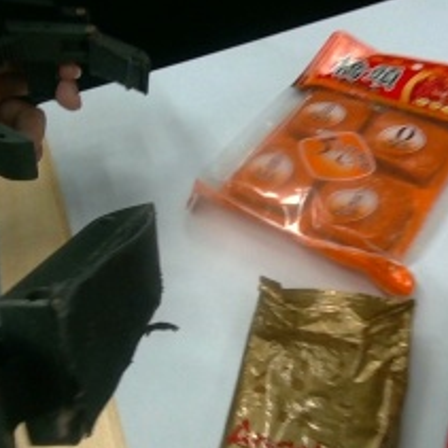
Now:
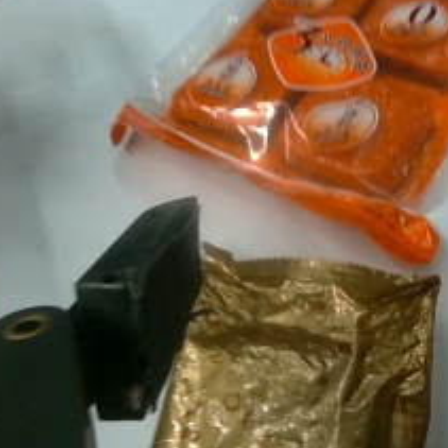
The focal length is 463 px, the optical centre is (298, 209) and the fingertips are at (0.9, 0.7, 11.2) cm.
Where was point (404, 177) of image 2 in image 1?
[392, 241]
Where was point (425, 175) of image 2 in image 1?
[406, 241]
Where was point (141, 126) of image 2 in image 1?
[207, 197]
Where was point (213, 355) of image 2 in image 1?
[271, 345]
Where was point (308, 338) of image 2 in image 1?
[331, 339]
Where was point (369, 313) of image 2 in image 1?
[370, 325]
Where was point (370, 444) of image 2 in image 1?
[371, 399]
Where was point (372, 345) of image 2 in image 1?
[372, 343]
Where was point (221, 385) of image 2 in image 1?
[278, 362]
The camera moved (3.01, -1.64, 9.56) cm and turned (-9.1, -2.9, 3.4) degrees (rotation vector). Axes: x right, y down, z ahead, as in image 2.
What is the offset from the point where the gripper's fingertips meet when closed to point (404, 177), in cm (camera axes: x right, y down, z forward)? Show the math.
Match in image 1: (392, 241)
Lens distortion: small
With the camera's turn undone = (392, 241) rotated by (9.1, 2.9, -3.4) degrees = (417, 161)
Disparity in y = 161 - 177 = -16 px
Pixels from centre = 161 - 209 = -48 px
Depth = (focal length · move down - pixels from centre · move ahead) / disparity = (463 · (-1.64) - (-48) · 9.56) / (-16) = (-759.32 - (-458.88)) / (-16) = -300.44 / (-16) = 18.8 cm
Right of the camera = (x - centre x) · depth / focal length = (404 - 298) · 18.8 / 463 = 4.3 cm
Down from the camera = (y - centre y) · depth / focal length = (177 - 209) · 18.8 / 463 = -1.3 cm
From the fingertips = (right, down, depth) - fingertips = (4.3, -1.3, 18.8) - (0.9, 0.7, 11.2) = (3.4, -2.0, 7.6) cm
If I closed now, would that point be between the fingertips? no
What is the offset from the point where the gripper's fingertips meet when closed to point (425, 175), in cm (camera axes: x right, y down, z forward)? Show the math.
Match in image 1: (406, 241)
Lens distortion: small
With the camera's turn undone = (406, 241) rotated by (9.1, 2.9, -3.4) degrees = (431, 160)
Disparity in y = 160 - 175 = -15 px
Pixels from centre = 160 - 209 = -49 px
Depth = (focal length · move down - pixels from centre · move ahead) / disparity = (463 · (-1.64) - (-49) · 9.56) / (-15) = (-759.32 - (-468.44)) / (-15) = -290.88 / (-15) = 19.4 cm
Right of the camera = (x - centre x) · depth / focal length = (425 - 298) · 19.4 / 463 = 5.3 cm
Down from the camera = (y - centre y) · depth / focal length = (175 - 209) · 19.4 / 463 = -1.4 cm
From the fingertips = (right, down, depth) - fingertips = (5.3, -1.4, 19.4) - (0.9, 0.7, 11.2) = (4.4, -2.1, 8.2) cm
If I closed now, would that point be between the fingertips? no
